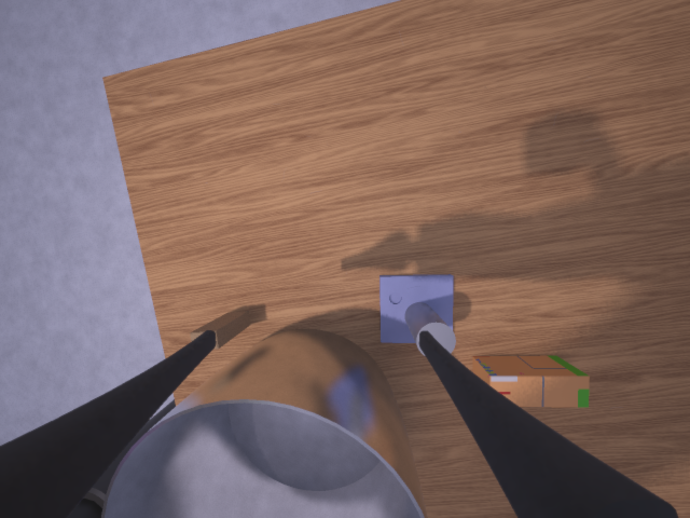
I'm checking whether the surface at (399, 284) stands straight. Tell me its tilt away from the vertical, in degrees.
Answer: 90
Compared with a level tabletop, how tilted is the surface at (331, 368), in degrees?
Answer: 88
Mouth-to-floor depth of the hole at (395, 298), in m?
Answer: 0.004
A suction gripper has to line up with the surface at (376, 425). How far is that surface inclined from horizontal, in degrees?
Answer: 89
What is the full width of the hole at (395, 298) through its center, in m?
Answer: 0.013
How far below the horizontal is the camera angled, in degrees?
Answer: 83
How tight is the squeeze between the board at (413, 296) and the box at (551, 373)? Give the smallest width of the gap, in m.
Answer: 0.029
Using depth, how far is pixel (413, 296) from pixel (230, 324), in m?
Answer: 0.183
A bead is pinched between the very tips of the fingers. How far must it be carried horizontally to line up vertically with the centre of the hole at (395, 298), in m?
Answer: 0.056
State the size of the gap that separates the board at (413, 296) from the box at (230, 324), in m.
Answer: 0.145
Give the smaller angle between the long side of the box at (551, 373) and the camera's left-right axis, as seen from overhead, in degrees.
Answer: 3
